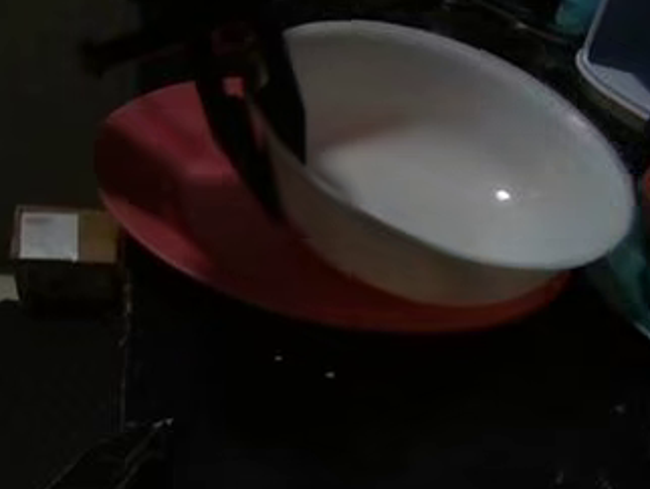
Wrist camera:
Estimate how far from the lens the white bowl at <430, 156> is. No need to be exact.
0.40 m
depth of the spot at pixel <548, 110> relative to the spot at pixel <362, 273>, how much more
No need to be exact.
0.08 m
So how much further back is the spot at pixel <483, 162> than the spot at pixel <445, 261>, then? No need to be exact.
0.10 m
